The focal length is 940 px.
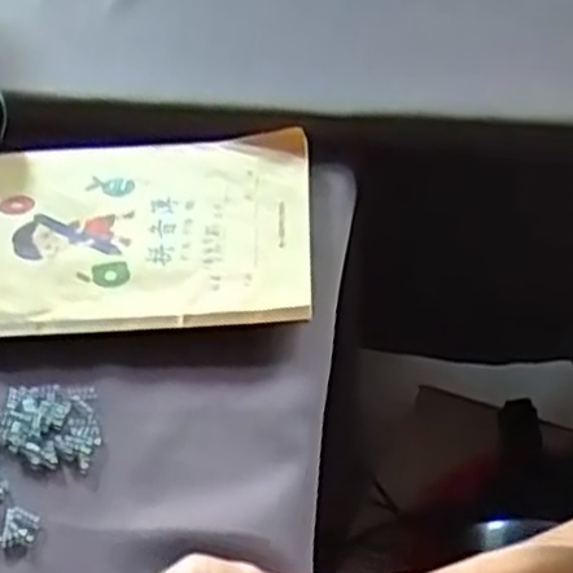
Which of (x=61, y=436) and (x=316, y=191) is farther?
(x=316, y=191)

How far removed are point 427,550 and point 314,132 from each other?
14.89 inches

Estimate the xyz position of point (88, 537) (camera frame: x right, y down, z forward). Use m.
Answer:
(-0.084, 0.107, 0.394)

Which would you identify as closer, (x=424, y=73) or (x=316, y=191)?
(x=316, y=191)

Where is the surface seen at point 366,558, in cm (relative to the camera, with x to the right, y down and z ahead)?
(6.6, 22.6, 76.2)

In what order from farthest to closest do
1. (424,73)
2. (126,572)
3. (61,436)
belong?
(424,73) → (61,436) → (126,572)

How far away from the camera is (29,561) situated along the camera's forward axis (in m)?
0.386

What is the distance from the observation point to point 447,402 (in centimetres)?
92.3

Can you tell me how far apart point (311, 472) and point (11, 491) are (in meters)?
0.134

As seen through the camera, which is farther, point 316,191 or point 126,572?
point 316,191

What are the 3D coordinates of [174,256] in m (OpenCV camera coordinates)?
(-0.059, -0.015, 0.502)

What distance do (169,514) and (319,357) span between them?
0.352 ft

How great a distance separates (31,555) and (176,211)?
213 mm

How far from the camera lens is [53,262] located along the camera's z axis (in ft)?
1.651

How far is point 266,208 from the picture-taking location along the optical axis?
0.527 m

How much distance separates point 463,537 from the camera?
2.518ft

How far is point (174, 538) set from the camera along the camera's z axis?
38.6 cm

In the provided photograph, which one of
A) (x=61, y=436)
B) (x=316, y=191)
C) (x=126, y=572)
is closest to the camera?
(x=126, y=572)

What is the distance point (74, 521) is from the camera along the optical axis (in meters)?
0.399

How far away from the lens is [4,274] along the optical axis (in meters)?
0.497

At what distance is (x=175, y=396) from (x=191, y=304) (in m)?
0.050

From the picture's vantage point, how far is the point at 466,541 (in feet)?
2.550

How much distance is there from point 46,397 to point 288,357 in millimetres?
117
